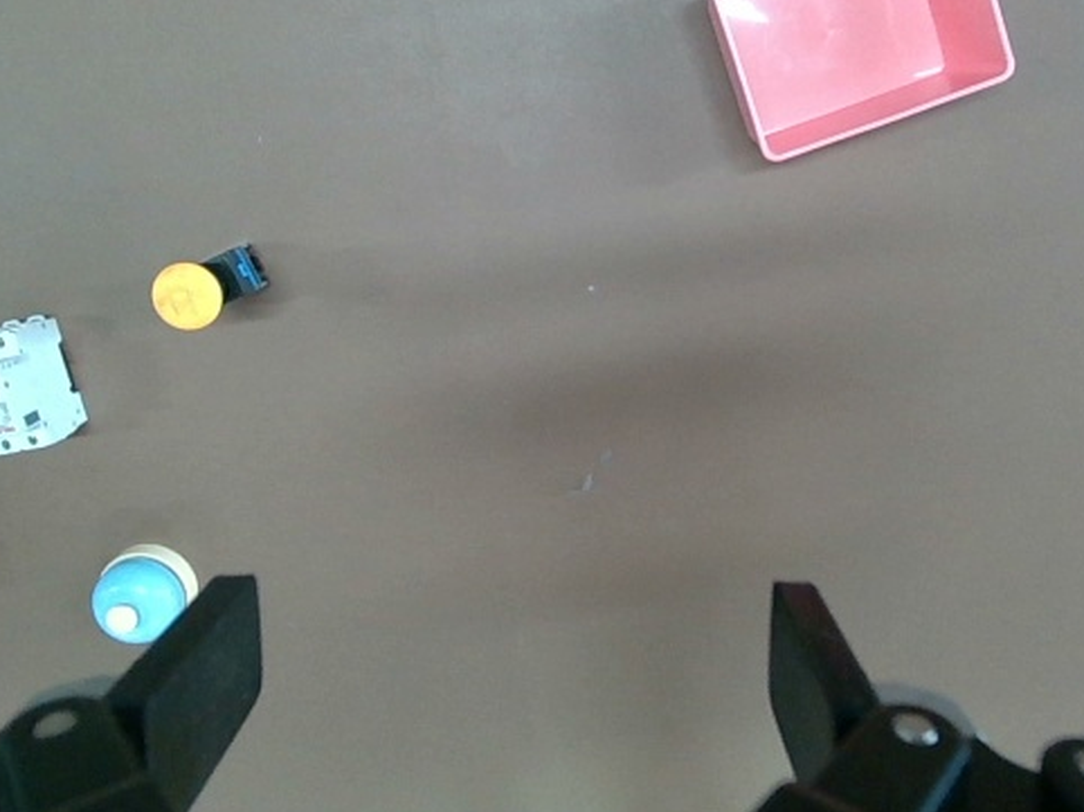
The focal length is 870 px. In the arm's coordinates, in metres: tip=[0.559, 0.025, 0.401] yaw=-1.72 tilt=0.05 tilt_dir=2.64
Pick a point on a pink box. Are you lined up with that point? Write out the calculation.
Pink box: at (887, 111)
Where the gripper would land: (568, 278)
Error right in the image ~ 0.190 m
Error up in the image ~ 0.103 m
Image right, in the arm's axes = (cos(yaw), sin(yaw)) = (cos(-1.72), sin(-1.72)) = (-0.149, -0.989)
Image up, in the arm's axes = (-sin(yaw), cos(yaw)) = (0.989, -0.149)
Move = error right * image right + error up * image up = 0.190 * (-0.149, -0.989) + 0.103 * (0.989, -0.149) = (0.074, -0.203) m
New position = tip + move = (0.559, 0.025) + (0.074, -0.203) = (0.633, -0.178) m
Distance to move = sqrt(0.074**2 + (-0.203)**2) = 0.216 m
Lined up (within 0.02 m)? 0.216 >= 0.02, so no
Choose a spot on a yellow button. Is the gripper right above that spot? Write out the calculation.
Yellow button: at (190, 295)
Where the gripper would land: (568, 278)
Error right in the image ~ -0.212 m
Error up in the image ~ 0.005 m
Image right, in the arm's axes = (cos(yaw), sin(yaw)) = (cos(-1.72), sin(-1.72)) = (-0.149, -0.989)
Image up, in the arm's axes = (-sin(yaw), cos(yaw)) = (0.989, -0.149)
Move = error right * image right + error up * image up = -0.212 * (-0.149, -0.989) + 0.005 * (0.989, -0.149) = (0.037, 0.209) m
New position = tip + move = (0.559, 0.025) + (0.037, 0.209) = (0.596, 0.234) m
Distance to move = sqrt(0.037**2 + 0.209**2) = 0.212 m
Lined up (within 0.02 m)? 0.212 >= 0.02, so no
